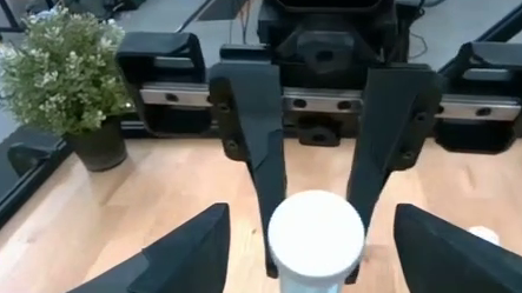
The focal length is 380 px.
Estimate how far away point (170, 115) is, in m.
0.199
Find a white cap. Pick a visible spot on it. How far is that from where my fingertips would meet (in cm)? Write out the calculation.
Where the fingertips would meet: pixel (314, 227), depth ≈ 11.0 cm
White cap: pixel (316, 231), depth ≈ 10.4 cm
Forward = object depth - fingertip depth = 10.4 - 11.0 = -0.6 cm
Right of the fingertips ≈ 0.0 cm
Down from the fingertips ≈ 0.0 cm
Straight-line distance = √(forward² + right² + down²) = √((-0.6)² + 0.0² + 0.0²) = 0.6 cm
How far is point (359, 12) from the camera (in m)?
0.164
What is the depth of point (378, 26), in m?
0.161
